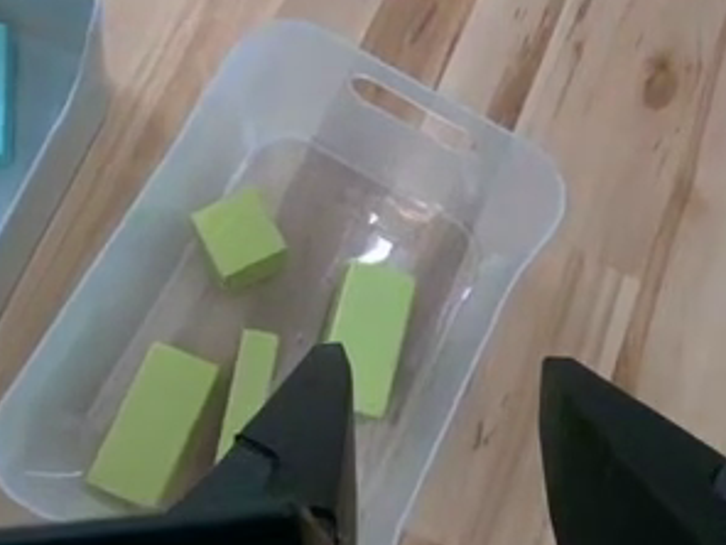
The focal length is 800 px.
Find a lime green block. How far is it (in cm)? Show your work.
Position in the image: (143, 450)
Edges: (121, 496), (191, 356)
Size in pixels = sqrt((191 - 121)**2 + (496 - 356)**2) = 157 px
True size ~ 6.0 cm
Depth = focal length * true size / size in pixels = 800 * 6.0 / 157 = 30.6 cm
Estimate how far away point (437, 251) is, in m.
0.38
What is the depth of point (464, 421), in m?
0.36
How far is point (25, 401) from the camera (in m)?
0.27
